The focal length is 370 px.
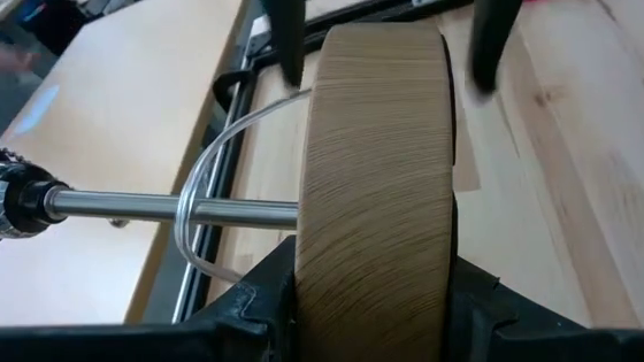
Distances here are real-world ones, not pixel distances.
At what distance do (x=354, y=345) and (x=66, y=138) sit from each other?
103.0 cm

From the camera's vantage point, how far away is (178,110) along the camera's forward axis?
756 mm

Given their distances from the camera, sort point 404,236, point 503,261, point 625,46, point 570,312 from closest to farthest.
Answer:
point 404,236 → point 570,312 → point 503,261 → point 625,46

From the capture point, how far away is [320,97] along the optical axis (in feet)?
0.291

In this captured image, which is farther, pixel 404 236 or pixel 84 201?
pixel 84 201

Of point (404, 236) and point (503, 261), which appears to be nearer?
point (404, 236)

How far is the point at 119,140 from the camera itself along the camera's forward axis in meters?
0.784

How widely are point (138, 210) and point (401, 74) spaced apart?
0.413ft

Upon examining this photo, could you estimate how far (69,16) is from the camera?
97.80 inches

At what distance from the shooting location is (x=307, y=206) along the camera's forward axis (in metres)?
0.080

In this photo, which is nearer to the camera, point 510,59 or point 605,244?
point 605,244

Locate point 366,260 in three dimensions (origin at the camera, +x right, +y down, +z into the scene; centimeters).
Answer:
(0.9, 1.6, 7.7)

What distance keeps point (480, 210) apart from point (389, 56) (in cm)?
31.3

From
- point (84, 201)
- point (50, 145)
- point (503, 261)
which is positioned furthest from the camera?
point (50, 145)

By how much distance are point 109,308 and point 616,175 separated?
628 mm

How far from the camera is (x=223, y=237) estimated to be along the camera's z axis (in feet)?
1.589

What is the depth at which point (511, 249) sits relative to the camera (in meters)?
0.333

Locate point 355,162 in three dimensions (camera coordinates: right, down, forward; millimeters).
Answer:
(7, -4, 81)

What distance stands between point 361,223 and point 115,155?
2.622 ft

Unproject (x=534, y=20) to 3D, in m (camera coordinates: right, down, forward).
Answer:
(0.280, -0.212, 0.485)

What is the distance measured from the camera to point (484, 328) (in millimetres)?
61

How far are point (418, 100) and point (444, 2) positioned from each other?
0.568 m

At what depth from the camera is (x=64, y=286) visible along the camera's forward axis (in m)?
0.585
